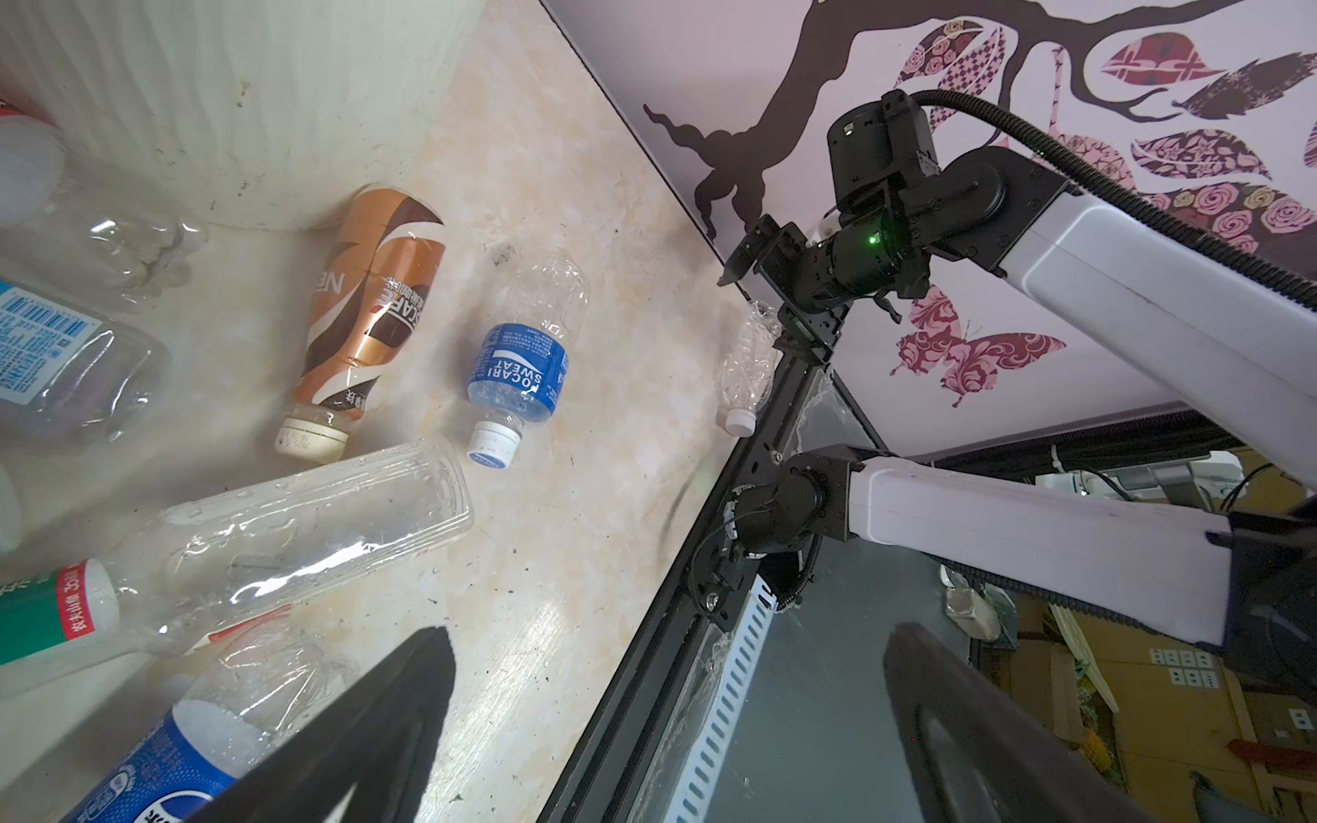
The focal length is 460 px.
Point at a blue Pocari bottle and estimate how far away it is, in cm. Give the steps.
Pixel: (518, 372)
Edges: (482, 347), (565, 375)
Span in the image = √((565 - 482)² + (375 - 347)²) = 88 px
Physical span ≈ 6.1 cm
Depth = focal length · physical span / span in the image = 460 · 6.1 / 88 = 31.9 cm
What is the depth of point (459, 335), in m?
0.359
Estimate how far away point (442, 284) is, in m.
0.361
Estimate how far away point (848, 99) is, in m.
0.499
